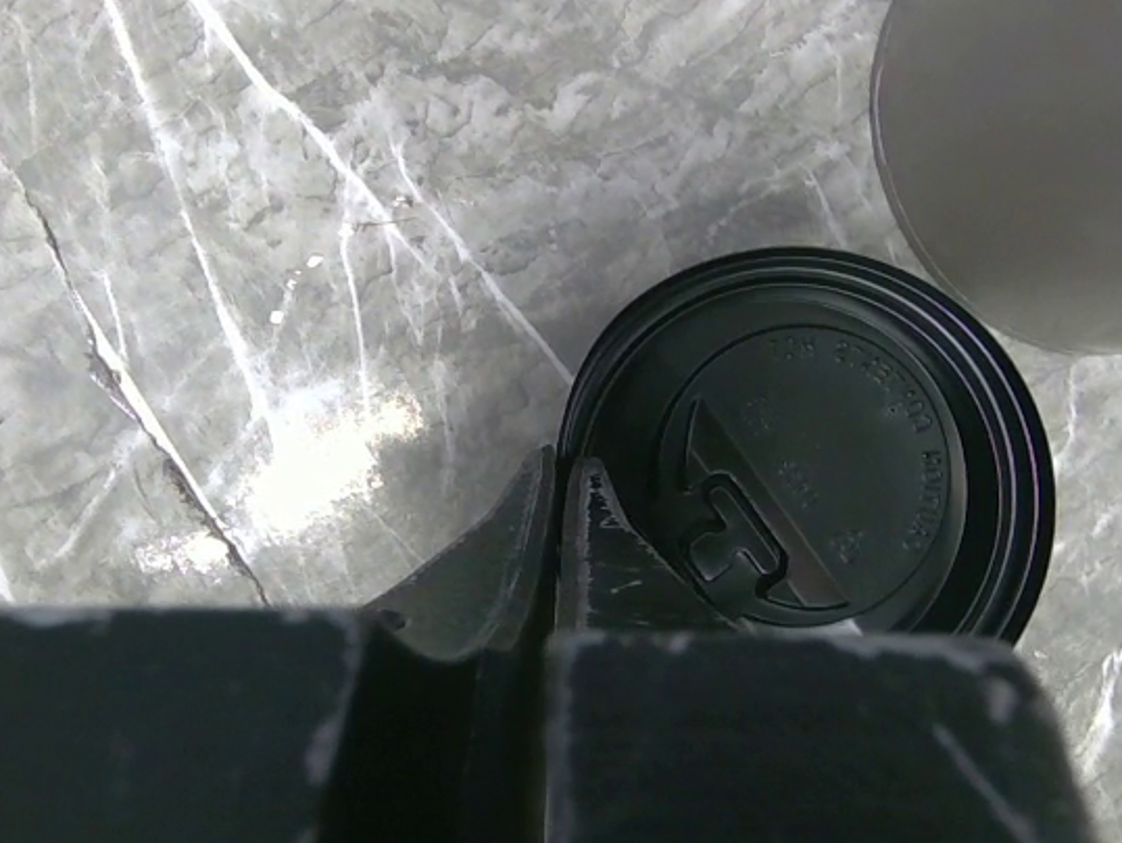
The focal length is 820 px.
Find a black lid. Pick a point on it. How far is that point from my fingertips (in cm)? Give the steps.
Where the fingertips would meet: at (569, 471), depth ≈ 14.9 cm
Black lid: at (810, 430), depth ≈ 15.6 cm
Ahead = object depth − fingertip depth = 15.6 − 14.9 = 0.7 cm
Right of the fingertips ≈ 4.6 cm
Down from the fingertips ≈ -0.7 cm
Distance = √(ahead² + right² + down²) = √(0.7² + 4.6² + (-0.7)²) = 4.7 cm
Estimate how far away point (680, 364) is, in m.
0.157
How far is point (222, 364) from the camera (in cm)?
15.8
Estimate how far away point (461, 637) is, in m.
0.069
